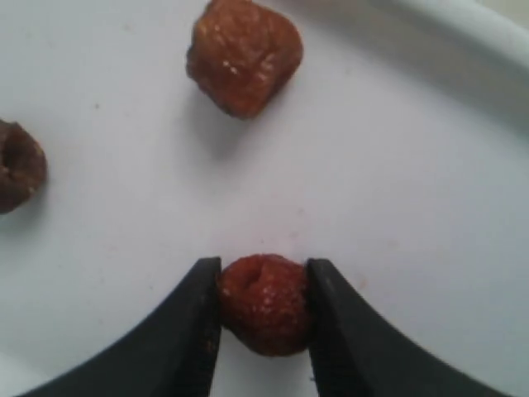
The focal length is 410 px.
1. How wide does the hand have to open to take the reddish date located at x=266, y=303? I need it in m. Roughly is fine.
0.02 m.
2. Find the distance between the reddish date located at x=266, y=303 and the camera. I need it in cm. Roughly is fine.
10 cm.
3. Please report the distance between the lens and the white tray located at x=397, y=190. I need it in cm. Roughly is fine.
11 cm.
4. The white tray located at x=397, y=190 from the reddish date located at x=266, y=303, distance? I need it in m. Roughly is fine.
0.05 m.
